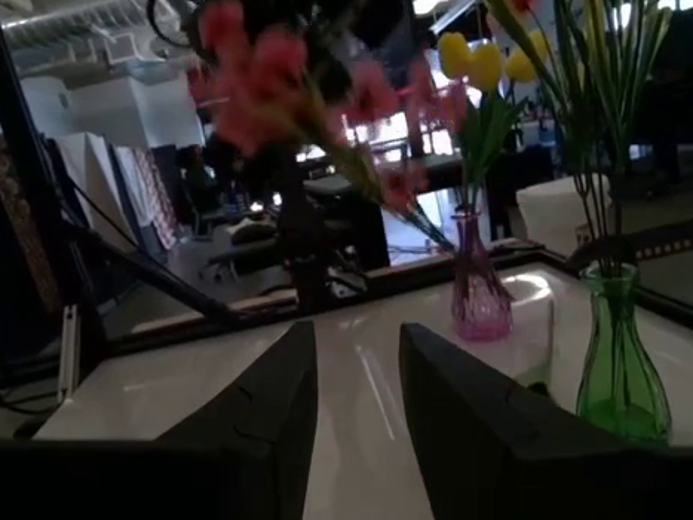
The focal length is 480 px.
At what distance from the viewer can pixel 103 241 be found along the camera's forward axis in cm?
71.9

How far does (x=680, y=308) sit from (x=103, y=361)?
2.530ft

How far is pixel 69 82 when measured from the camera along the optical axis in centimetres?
472.7

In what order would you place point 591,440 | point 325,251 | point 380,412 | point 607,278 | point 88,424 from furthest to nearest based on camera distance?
point 325,251
point 88,424
point 380,412
point 607,278
point 591,440

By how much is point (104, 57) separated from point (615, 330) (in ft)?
18.28

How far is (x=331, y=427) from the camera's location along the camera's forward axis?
17.60 inches

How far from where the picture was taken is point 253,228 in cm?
130.8

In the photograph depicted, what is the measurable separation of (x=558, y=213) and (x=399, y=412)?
7.770ft

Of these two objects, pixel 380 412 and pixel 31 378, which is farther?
pixel 31 378

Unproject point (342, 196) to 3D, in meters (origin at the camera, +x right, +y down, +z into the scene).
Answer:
(-0.013, -0.149, 1.144)

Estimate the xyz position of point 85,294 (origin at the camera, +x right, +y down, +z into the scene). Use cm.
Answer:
(-40.7, 5.4, 71.9)

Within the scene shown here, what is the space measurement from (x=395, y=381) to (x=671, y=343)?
0.859ft

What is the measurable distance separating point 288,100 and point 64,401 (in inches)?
21.02

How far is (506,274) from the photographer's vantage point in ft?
2.48

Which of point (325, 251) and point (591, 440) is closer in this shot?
point (591, 440)

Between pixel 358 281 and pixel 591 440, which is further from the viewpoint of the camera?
pixel 358 281

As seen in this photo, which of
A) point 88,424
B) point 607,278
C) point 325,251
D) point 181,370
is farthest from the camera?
point 325,251

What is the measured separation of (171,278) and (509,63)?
55.1 centimetres

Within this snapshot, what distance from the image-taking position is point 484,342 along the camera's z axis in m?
0.56

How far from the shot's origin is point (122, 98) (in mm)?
4841

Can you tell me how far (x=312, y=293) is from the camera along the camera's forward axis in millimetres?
761

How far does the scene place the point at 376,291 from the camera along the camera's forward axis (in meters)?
0.77

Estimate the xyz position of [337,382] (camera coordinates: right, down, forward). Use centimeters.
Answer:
(-1.1, 13.4, 52.8)
